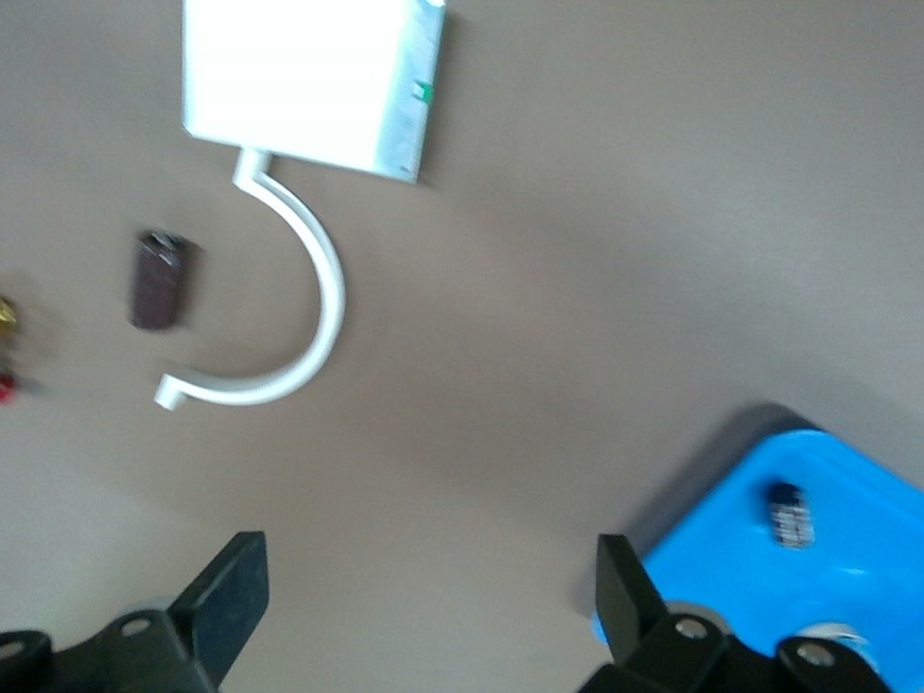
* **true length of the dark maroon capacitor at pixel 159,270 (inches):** 2.6
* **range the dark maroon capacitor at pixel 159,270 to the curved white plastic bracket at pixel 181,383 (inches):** 3.2
